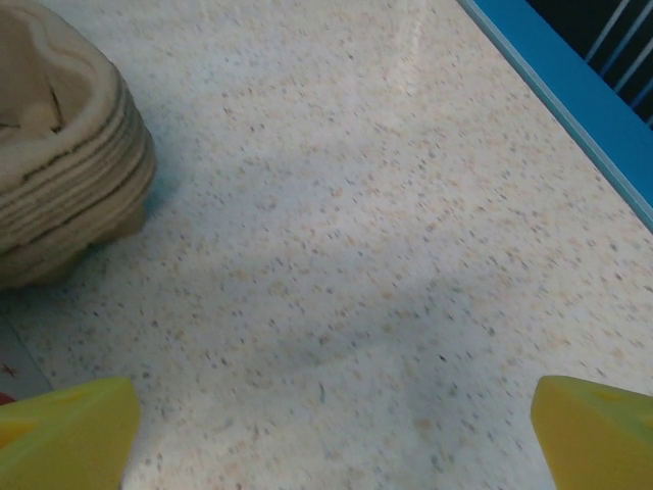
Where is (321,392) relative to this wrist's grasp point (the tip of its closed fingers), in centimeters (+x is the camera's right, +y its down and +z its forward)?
(-0.4, 2.9, 8.4)

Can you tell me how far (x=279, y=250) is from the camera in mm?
213

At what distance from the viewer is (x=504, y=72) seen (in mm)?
293

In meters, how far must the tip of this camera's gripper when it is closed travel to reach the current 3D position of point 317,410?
0.088

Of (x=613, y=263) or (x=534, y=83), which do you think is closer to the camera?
(x=613, y=263)

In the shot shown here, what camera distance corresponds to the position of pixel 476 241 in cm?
21.8

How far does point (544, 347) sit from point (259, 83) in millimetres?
243

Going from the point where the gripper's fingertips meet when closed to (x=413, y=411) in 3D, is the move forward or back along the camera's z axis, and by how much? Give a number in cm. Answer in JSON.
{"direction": "forward", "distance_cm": 8.0}

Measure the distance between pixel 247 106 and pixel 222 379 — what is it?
180 millimetres

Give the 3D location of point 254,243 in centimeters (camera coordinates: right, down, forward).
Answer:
(-4.0, -0.3, 21.5)

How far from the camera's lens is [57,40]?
0.156 m

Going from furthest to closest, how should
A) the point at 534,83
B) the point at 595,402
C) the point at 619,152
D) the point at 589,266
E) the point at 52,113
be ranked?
the point at 534,83 → the point at 619,152 → the point at 589,266 → the point at 52,113 → the point at 595,402

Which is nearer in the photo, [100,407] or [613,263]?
[100,407]

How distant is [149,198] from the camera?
23.0 centimetres

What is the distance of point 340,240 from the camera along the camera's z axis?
0.713ft

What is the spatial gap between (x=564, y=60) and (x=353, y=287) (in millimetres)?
266

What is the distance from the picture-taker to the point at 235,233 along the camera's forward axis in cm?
21.9

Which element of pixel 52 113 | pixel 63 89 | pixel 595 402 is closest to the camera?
pixel 595 402

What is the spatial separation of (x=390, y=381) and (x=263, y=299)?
72 millimetres

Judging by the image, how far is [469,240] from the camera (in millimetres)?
219

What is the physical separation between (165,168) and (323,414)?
0.555 ft

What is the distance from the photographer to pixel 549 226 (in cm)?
22.4

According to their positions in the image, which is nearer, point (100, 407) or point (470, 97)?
point (100, 407)

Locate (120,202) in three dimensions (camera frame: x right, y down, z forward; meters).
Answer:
(-0.086, -0.019, 0.165)

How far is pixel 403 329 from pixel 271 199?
10.3cm

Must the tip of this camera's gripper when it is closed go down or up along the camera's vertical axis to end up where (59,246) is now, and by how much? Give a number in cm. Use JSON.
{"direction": "up", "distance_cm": 3.6}

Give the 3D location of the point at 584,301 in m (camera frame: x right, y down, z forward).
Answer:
(0.130, 0.027, 0.201)
